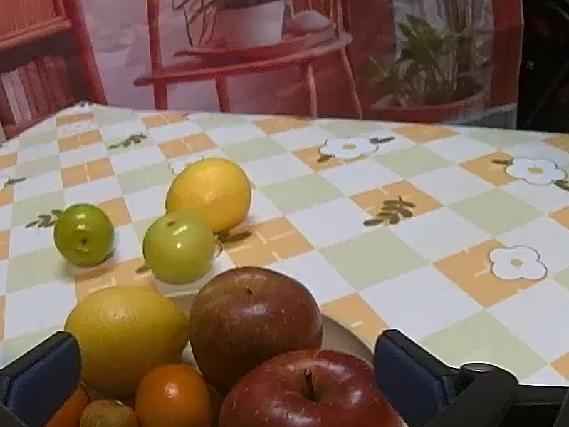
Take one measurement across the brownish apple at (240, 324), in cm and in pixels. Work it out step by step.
Physical size ≈ 5.9 cm
Edges: (192, 350), (308, 290)
Apparent size = sqrt((308 - 192)^2 + (350 - 290)^2) = 131 px
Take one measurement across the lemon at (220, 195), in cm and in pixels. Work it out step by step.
Physical size ≈ 5.9 cm
Edges: (175, 176), (250, 209)
Apparent size = sqrt((250 - 175)^2 + (209 - 176)^2) = 82 px
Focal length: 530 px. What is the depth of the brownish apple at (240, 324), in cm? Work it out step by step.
Distance from the camera = focal length * physical size / apparent size = 530 * 5.9 / 131 = 23.9 cm
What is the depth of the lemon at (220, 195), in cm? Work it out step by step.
Distance from the camera = focal length * physical size / apparent size = 530 * 5.9 / 82 = 38.1 cm
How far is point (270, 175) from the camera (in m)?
0.47
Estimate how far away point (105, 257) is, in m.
0.38
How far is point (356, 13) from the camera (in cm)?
104.4
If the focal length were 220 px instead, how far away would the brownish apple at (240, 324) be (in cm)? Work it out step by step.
Distance from the camera = focal length * physical size / apparent size = 220 * 5.9 / 131 = 9.9 cm
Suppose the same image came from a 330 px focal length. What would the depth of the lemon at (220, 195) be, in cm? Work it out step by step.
Distance from the camera = focal length * physical size / apparent size = 330 * 5.9 / 82 = 23.7 cm
